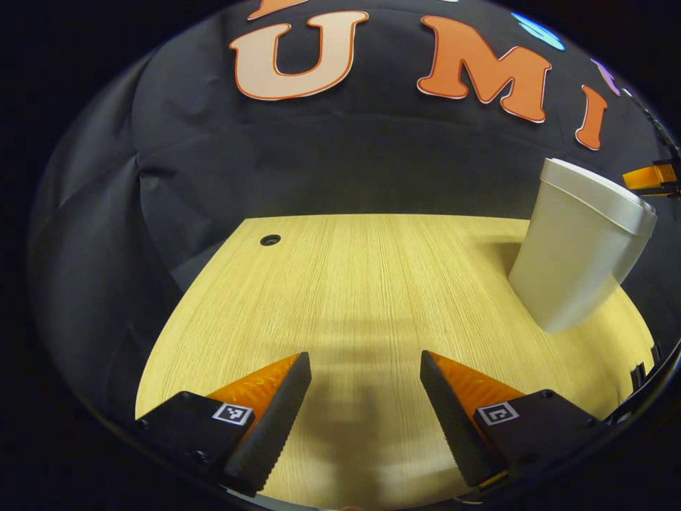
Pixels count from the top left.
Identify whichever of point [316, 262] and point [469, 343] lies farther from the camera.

point [316, 262]

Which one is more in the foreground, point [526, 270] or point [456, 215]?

point [526, 270]

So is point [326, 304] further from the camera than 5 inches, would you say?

yes

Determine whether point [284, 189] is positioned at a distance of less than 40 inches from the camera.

yes

